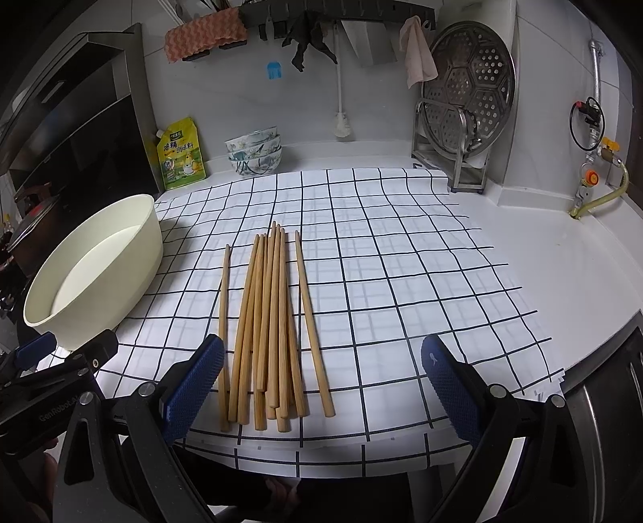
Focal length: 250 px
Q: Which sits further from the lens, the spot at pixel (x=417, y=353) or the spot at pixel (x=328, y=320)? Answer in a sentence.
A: Comparing the spot at pixel (x=417, y=353) and the spot at pixel (x=328, y=320), the more distant object is the spot at pixel (x=328, y=320).
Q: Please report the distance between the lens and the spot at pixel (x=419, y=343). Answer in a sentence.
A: The camera sees the spot at pixel (x=419, y=343) at a depth of 20.2 cm.
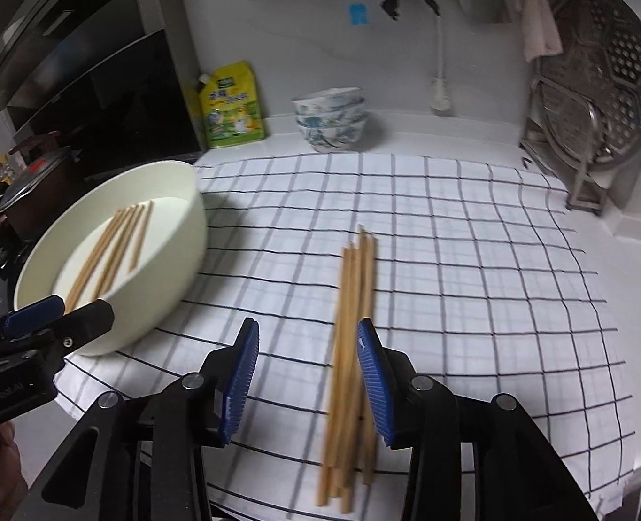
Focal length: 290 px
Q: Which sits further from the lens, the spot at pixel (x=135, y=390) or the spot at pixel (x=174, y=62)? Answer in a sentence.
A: Comparing the spot at pixel (x=135, y=390) and the spot at pixel (x=174, y=62), the more distant object is the spot at pixel (x=174, y=62).
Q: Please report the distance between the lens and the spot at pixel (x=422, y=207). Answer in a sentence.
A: The camera sees the spot at pixel (x=422, y=207) at a depth of 34.1 cm.
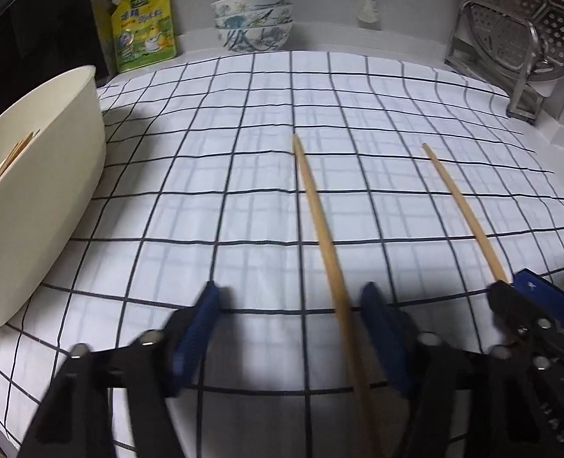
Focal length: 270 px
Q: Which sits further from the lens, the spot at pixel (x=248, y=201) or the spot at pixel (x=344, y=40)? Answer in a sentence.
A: Comparing the spot at pixel (x=248, y=201) and the spot at pixel (x=344, y=40), the more distant object is the spot at pixel (x=344, y=40).
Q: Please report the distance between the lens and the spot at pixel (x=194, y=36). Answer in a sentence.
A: The camera sees the spot at pixel (x=194, y=36) at a depth of 37.7 cm.
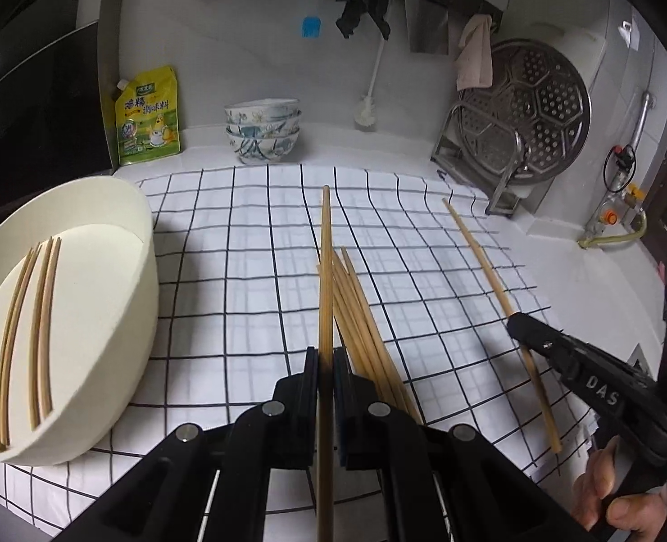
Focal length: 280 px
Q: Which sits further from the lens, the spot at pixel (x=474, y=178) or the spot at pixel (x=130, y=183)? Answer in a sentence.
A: Comparing the spot at pixel (x=474, y=178) and the spot at pixel (x=130, y=183), the more distant object is the spot at pixel (x=474, y=178).
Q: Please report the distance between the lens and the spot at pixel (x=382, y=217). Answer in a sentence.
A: The camera sees the spot at pixel (x=382, y=217) at a depth of 36.1 cm.
